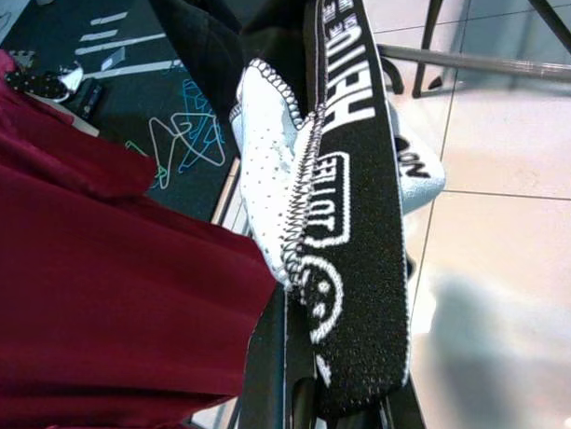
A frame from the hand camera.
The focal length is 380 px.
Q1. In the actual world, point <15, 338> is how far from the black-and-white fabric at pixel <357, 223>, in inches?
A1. Roughly 14.2 in.

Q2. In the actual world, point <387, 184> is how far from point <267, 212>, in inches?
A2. Roughly 1.3 in.

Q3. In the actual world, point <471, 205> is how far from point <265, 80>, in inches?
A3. Roughly 34.6 in.

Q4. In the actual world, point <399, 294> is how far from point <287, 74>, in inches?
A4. Roughly 4.1 in.

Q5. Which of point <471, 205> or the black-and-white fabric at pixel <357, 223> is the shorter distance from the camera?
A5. The black-and-white fabric at pixel <357, 223>.

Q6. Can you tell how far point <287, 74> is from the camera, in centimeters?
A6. Roughly 14.4 cm.

